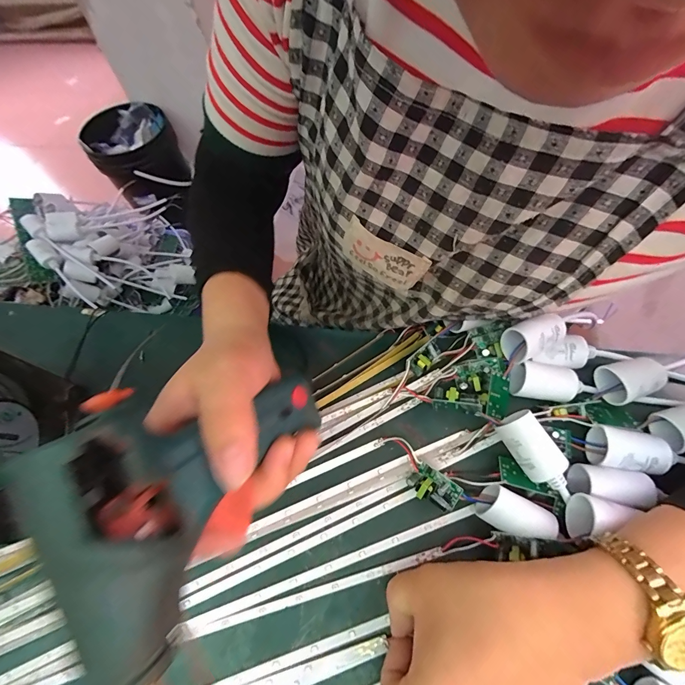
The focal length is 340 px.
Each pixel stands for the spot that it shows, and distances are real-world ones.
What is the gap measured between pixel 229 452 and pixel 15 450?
0.207m

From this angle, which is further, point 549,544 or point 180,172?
point 180,172

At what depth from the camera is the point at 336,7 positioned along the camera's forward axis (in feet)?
0.566

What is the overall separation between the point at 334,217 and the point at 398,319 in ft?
0.312

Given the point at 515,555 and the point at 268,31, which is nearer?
the point at 268,31

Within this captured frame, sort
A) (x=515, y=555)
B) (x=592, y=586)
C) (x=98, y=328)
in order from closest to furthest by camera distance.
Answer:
1. (x=592, y=586)
2. (x=515, y=555)
3. (x=98, y=328)

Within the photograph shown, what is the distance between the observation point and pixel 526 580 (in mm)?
176

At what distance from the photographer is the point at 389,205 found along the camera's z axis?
211mm

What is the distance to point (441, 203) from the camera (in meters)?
0.194

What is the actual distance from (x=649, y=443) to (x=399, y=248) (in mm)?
221

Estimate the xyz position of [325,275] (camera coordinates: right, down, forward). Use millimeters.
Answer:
(-21, -79, 408)

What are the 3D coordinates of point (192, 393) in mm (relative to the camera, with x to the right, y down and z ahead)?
(-71, 24, 163)

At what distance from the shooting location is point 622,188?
16.5cm

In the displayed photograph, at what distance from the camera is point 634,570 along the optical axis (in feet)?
0.543

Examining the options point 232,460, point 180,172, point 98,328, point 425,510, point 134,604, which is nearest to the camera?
point 134,604

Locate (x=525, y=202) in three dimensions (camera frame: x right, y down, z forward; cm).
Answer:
(9.2, -7.0, 17.3)

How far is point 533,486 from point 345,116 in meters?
0.265

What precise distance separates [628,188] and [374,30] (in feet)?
0.468

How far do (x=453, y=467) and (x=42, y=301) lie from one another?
0.621 metres

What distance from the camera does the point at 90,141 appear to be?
1284mm

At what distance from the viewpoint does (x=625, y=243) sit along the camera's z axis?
179 mm

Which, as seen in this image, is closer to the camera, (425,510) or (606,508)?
(606,508)

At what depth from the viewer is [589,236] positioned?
0.594ft
